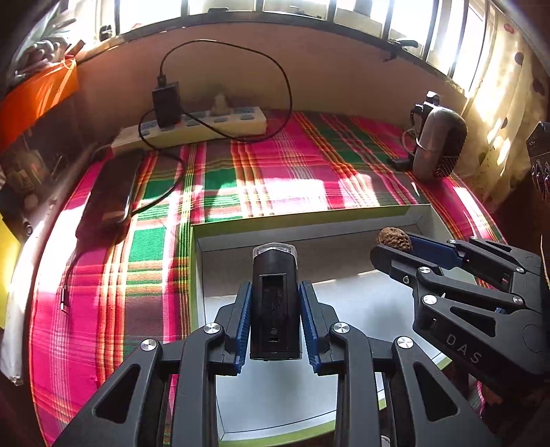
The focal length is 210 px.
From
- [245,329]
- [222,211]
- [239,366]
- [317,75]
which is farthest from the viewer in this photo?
[317,75]

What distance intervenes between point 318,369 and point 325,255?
0.397ft

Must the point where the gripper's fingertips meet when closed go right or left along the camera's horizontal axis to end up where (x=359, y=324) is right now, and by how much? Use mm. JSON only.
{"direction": "right", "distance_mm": 66}

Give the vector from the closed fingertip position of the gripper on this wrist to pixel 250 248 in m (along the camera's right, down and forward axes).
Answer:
(-0.020, -0.023, 0.046)

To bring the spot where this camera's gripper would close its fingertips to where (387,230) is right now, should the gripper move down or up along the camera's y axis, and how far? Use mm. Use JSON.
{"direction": "up", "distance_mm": 37}

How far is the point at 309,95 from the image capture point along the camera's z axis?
14.97 inches

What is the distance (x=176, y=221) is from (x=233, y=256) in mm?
71

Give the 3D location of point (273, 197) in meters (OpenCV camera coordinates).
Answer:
(-0.002, -0.037, 0.218)

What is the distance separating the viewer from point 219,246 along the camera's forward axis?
168 millimetres

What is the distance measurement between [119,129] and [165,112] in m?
0.187

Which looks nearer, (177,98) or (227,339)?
(227,339)

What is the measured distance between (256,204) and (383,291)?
14.6 cm

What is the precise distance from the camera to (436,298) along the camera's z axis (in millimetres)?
72

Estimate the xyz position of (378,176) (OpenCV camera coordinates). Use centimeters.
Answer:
(14.7, -8.1, 26.9)

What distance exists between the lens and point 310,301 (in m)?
0.098

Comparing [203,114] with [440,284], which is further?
[203,114]

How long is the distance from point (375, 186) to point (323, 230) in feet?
0.429

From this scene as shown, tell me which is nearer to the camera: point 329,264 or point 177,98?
point 329,264

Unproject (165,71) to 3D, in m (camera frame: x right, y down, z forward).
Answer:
(-0.208, -0.307, 0.273)

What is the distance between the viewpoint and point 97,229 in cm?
16.3

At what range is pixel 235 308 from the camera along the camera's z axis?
92 millimetres

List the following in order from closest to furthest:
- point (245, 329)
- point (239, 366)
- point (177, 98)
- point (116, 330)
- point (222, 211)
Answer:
point (239, 366) → point (245, 329) → point (116, 330) → point (222, 211) → point (177, 98)

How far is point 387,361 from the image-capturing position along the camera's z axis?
0.201 feet

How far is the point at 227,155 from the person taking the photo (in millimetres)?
264

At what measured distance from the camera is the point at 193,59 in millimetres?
273

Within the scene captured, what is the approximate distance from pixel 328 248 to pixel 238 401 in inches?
5.60

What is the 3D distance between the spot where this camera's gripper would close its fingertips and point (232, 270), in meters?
0.047
